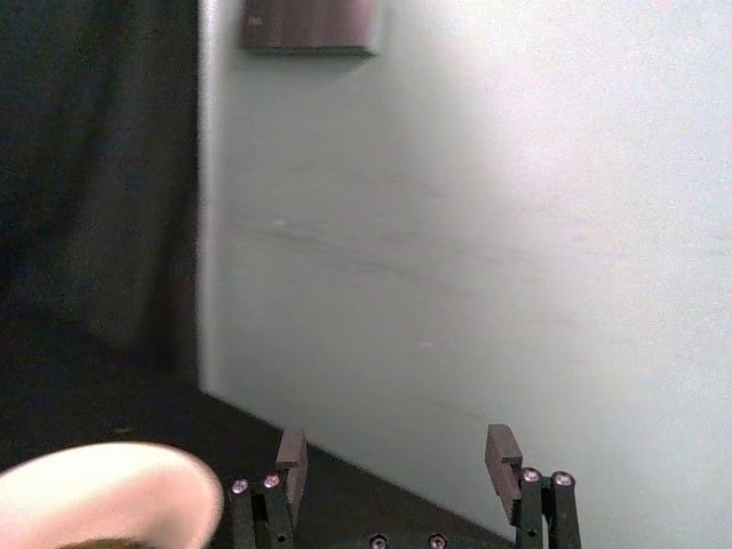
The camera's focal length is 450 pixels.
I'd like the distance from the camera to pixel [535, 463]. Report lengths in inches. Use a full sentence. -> The camera sees pixel [535, 463] at a depth of 26.5 inches.
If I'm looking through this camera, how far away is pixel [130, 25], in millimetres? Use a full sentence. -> Looking through the camera, pixel [130, 25] is about 771 millimetres away.
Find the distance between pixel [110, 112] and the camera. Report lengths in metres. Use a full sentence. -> From the viewpoint of this photo, pixel [110, 112] is 0.790 metres away.
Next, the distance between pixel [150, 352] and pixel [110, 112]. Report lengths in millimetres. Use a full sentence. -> A string stretched from pixel [150, 352] to pixel [110, 112] would measure 449 millimetres.
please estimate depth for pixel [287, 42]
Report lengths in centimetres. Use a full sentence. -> The z-distance from the camera to pixel [287, 42] is 79.1 centimetres.
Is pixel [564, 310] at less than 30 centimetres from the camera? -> no
